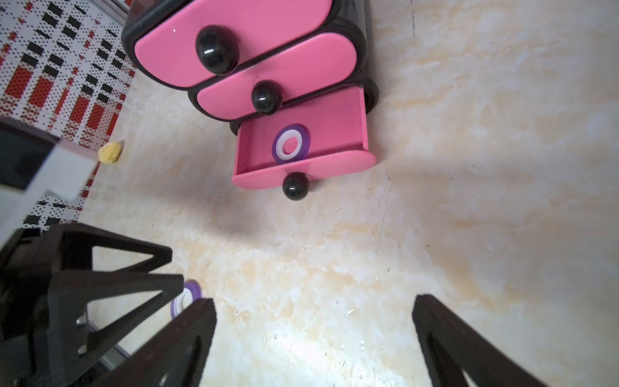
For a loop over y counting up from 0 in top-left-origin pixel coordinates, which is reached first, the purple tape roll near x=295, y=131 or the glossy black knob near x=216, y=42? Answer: the glossy black knob
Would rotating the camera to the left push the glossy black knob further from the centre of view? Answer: no
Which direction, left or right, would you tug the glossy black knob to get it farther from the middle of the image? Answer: left
